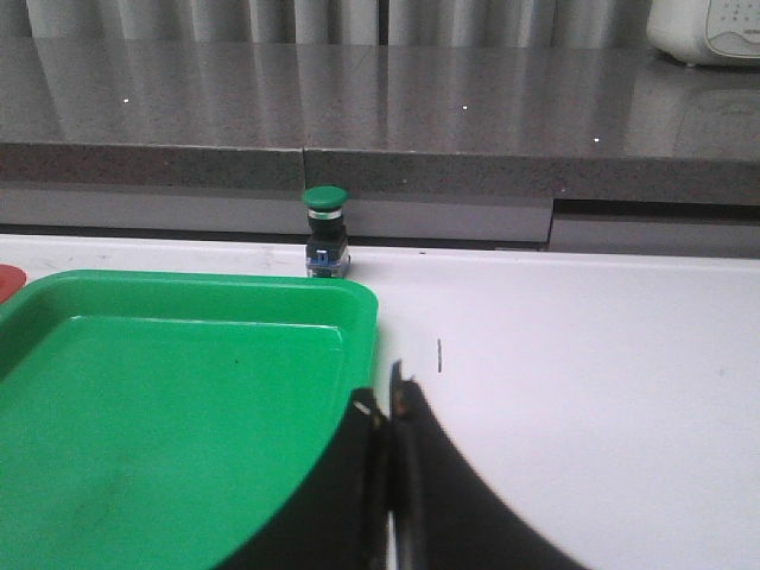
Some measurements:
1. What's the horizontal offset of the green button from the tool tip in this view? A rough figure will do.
left by 2 in
